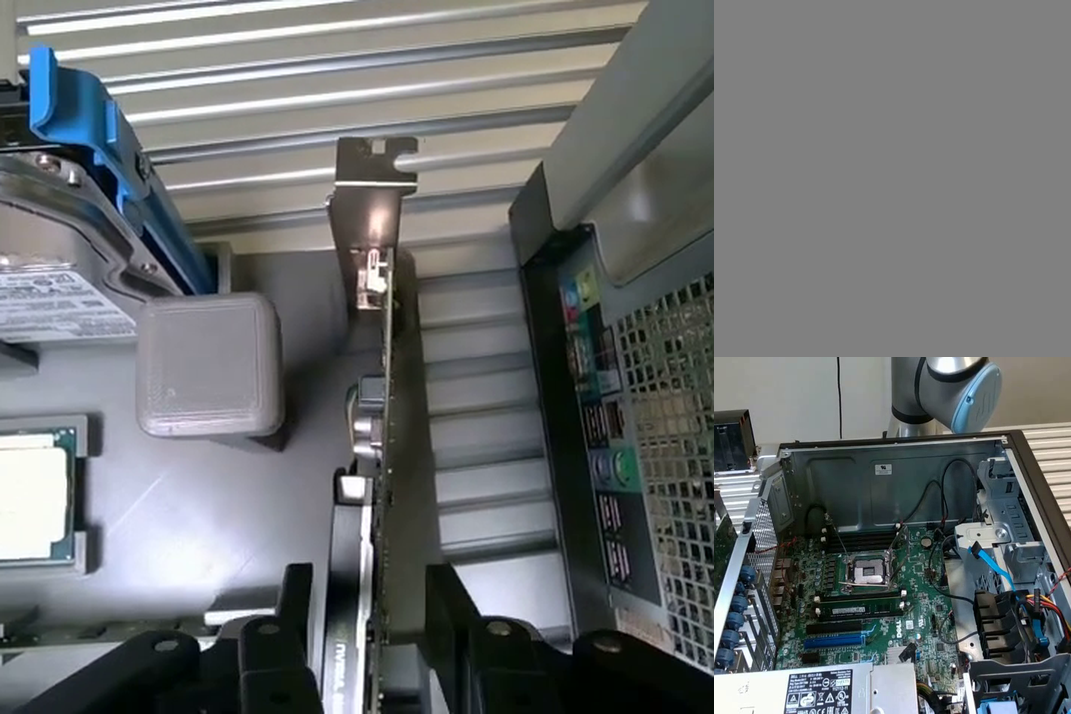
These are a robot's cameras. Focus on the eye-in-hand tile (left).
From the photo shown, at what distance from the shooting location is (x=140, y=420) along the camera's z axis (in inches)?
4.42

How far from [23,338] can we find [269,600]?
14.2 centimetres

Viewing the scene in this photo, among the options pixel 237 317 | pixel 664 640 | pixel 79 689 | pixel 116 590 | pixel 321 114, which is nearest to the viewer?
pixel 79 689

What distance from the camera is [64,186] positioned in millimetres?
124

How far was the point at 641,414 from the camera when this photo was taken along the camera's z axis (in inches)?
7.91

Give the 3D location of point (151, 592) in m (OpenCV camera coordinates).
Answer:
(-0.084, 0.097, 0.233)

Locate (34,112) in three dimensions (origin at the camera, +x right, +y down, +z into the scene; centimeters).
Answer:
(-5.9, -4.5, 10.4)

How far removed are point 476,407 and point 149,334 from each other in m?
0.178

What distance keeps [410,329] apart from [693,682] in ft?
0.625

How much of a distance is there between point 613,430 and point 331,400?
112 millimetres

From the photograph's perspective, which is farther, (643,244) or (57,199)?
(643,244)

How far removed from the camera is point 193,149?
283 millimetres

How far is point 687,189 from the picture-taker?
17.2cm

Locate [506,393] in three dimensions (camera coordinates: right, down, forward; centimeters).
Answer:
(6.6, 1.6, 26.4)

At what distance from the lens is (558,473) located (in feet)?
0.798

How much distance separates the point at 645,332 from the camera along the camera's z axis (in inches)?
7.60

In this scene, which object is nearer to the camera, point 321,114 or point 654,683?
point 654,683

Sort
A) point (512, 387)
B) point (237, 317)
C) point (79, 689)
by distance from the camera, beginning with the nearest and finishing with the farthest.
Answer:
point (79, 689), point (237, 317), point (512, 387)

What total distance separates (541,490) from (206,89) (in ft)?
0.815

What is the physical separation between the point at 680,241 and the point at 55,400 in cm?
24.1

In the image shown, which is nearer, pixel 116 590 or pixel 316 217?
pixel 116 590

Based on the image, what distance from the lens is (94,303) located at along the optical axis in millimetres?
187

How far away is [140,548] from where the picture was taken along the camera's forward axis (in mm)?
237
